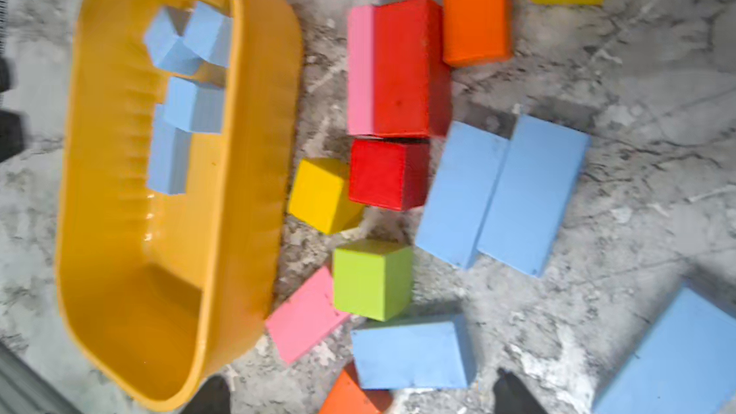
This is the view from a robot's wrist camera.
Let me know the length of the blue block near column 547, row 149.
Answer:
Roughly 2.4 inches at its longest.
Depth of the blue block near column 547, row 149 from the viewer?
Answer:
The depth is 7.4 inches.
